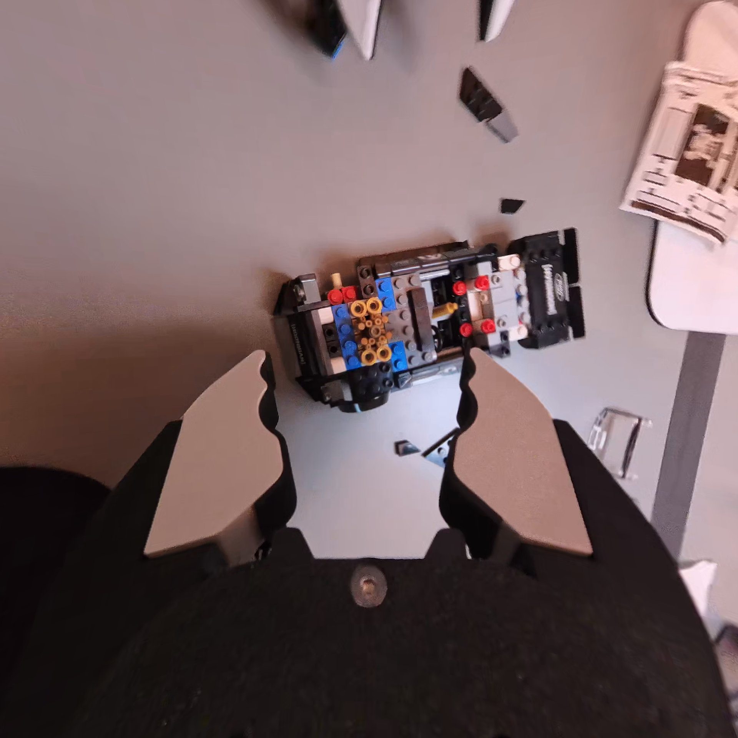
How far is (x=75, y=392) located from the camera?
0.144m

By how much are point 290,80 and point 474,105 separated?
10.2 centimetres

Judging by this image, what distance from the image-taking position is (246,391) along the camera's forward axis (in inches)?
3.89

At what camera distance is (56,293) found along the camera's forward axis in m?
0.138

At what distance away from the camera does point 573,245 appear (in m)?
0.174

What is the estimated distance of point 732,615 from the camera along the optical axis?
314mm

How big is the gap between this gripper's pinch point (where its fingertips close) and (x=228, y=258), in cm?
8.5

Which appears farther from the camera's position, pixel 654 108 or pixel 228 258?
pixel 654 108

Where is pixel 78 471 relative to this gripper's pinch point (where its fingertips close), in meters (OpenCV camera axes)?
(-0.138, 0.057, 0.003)

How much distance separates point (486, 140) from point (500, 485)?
0.667 ft

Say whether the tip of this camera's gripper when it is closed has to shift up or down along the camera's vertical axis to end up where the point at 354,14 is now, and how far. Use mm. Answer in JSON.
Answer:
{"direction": "up", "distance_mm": 130}

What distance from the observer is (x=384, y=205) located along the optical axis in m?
0.173

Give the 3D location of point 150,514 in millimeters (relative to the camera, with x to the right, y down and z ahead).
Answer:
(-45, 30, 64)

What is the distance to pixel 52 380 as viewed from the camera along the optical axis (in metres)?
0.140

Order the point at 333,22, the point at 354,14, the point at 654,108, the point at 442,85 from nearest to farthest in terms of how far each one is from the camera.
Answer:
the point at 354,14 → the point at 333,22 → the point at 442,85 → the point at 654,108

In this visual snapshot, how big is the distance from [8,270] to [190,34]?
13.2 cm

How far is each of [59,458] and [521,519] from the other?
19.4cm

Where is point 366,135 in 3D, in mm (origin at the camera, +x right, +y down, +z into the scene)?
(-2, -125, 166)

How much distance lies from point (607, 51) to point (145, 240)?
30.1 cm

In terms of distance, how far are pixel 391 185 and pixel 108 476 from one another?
0.209m

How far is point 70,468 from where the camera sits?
14.6 cm

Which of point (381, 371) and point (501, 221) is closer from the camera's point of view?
point (381, 371)

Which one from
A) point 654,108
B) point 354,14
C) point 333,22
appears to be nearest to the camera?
point 354,14

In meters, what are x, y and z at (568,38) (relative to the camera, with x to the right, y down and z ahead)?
(0.124, -0.204, 0.192)

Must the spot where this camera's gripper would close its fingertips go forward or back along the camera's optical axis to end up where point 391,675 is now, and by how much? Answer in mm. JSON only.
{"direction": "back", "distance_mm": 103}

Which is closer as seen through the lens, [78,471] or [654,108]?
[78,471]

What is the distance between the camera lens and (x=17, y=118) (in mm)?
127
